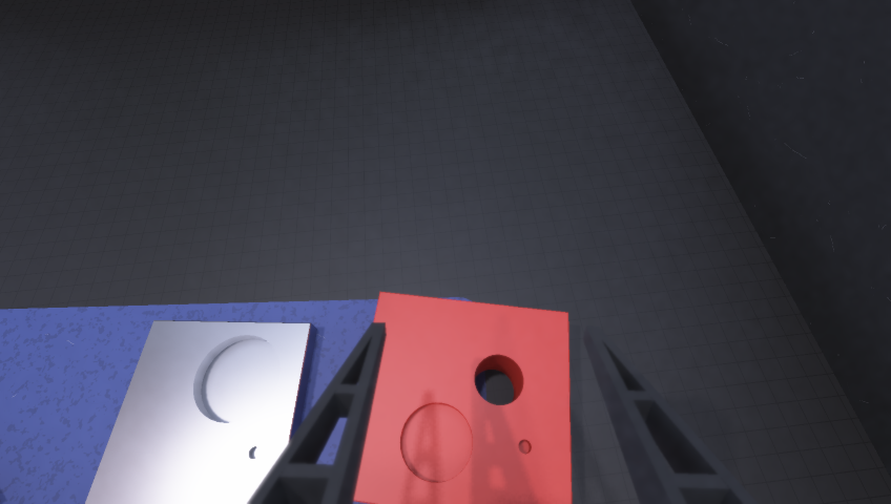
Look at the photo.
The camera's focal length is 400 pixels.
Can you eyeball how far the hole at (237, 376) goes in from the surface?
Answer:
approx. 0.008 metres
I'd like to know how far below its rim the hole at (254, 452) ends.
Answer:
approx. 0.004 metres
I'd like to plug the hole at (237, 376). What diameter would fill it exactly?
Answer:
approx. 0.047 metres
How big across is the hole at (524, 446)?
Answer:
approx. 0.006 metres
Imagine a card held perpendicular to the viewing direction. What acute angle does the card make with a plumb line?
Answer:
approx. 62 degrees
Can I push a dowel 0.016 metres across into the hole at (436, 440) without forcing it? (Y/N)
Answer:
Y
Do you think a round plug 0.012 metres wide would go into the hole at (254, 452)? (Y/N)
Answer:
N
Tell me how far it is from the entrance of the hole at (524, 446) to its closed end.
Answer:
approx. 0.006 metres
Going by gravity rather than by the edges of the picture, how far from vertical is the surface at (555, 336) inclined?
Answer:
approx. 90 degrees
